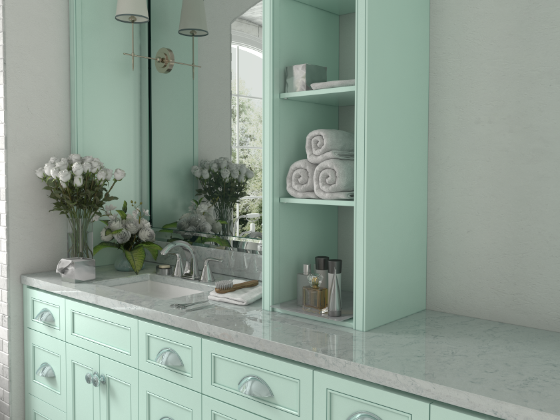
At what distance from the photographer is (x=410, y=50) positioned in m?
2.21

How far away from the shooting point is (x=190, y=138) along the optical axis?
10.9ft

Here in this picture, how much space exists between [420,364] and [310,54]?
1.36 m

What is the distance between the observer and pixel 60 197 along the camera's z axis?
3.23m

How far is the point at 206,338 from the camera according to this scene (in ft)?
7.28

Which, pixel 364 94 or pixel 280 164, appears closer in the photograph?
pixel 364 94

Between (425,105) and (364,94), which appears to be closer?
(364,94)

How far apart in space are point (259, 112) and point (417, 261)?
1.15m

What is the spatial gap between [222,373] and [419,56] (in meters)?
1.41

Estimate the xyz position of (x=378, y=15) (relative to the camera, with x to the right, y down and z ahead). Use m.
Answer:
(0.35, -0.68, 2.04)

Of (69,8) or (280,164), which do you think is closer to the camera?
(280,164)

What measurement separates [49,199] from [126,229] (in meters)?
0.46

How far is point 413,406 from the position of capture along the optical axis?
5.33 ft

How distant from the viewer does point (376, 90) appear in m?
2.05

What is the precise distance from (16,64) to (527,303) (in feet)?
8.90

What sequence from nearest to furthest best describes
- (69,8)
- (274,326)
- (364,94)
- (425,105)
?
(364,94) < (274,326) < (425,105) < (69,8)

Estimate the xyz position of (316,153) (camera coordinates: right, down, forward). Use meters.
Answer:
(0.14, -0.22, 2.24)

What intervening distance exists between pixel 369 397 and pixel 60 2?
107 inches

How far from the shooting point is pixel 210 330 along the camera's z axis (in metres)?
2.18

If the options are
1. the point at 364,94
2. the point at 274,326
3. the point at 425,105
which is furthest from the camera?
the point at 425,105

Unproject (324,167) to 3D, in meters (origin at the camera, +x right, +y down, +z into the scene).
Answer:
(0.17, -0.16, 2.20)

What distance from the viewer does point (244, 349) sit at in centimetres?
208

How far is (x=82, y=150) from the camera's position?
3.34 meters
